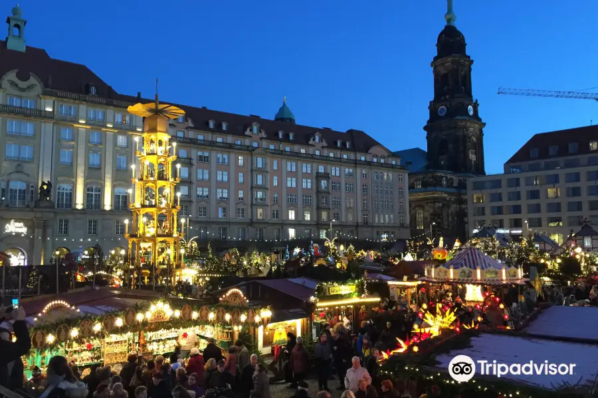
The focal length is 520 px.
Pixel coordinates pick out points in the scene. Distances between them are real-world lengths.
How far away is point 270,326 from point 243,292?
1.41m

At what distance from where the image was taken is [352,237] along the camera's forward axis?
243 feet

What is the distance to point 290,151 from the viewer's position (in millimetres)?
69750

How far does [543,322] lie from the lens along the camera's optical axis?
32.3ft

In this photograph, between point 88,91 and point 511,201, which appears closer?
point 88,91

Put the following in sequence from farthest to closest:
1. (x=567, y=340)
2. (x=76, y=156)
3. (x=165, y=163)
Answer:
(x=76, y=156), (x=165, y=163), (x=567, y=340)

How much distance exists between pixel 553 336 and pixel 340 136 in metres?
70.3

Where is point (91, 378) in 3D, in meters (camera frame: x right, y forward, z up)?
(-3.75, 9.41, -3.25)

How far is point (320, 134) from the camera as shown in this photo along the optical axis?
73625mm

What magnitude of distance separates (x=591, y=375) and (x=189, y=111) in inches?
2374

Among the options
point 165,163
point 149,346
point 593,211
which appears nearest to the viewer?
point 149,346

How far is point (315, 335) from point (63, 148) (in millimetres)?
39302

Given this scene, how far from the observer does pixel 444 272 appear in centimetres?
2394

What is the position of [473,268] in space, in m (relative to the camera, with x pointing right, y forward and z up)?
(7.69, 22.97, -3.06)

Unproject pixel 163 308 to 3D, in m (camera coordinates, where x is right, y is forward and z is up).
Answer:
(-3.50, 13.49, -2.83)

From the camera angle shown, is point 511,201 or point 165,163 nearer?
point 165,163

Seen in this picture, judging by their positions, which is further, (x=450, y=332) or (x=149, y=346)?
(x=149, y=346)

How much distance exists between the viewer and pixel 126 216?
5175cm

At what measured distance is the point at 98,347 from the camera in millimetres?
12609

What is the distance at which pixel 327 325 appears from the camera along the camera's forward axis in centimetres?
1678

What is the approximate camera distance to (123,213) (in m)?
51.6

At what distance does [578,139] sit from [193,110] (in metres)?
56.3

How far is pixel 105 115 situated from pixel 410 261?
35.9 m
